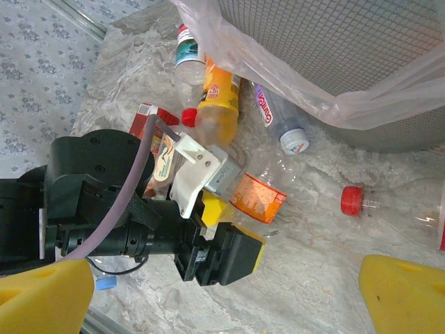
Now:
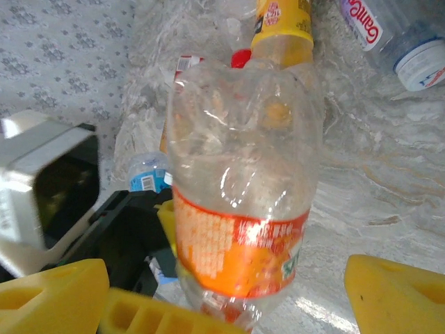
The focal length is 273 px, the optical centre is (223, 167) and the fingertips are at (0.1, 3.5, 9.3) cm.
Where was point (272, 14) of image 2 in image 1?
[213, 91]
